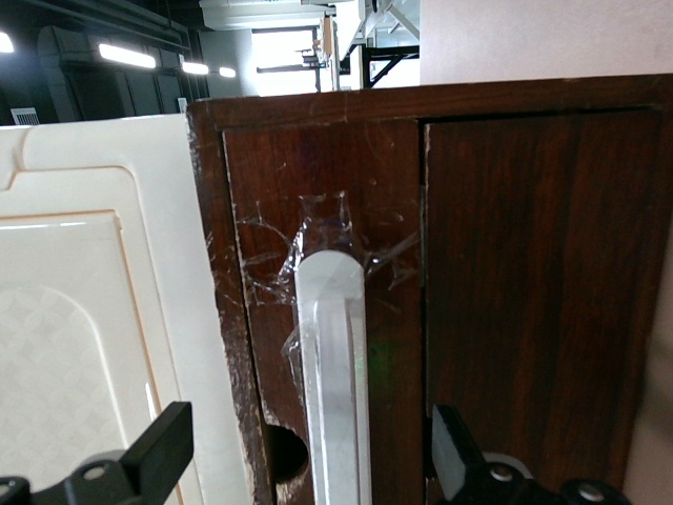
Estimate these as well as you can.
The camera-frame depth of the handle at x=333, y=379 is 160 millimeters.
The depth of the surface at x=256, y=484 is 221 millimeters.
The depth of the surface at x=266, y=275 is 183 millimeters.
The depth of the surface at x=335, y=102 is 162 millimeters.
